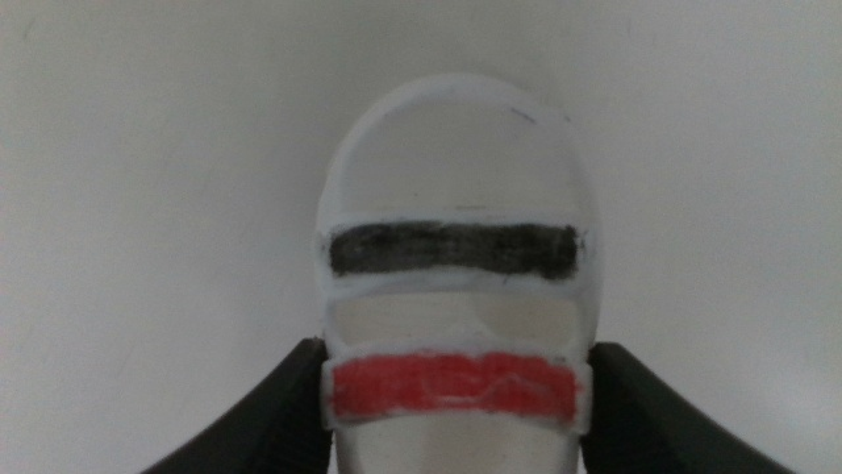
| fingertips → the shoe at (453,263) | 1.4in |
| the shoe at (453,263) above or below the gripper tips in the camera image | above |
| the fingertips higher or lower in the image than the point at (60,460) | higher |
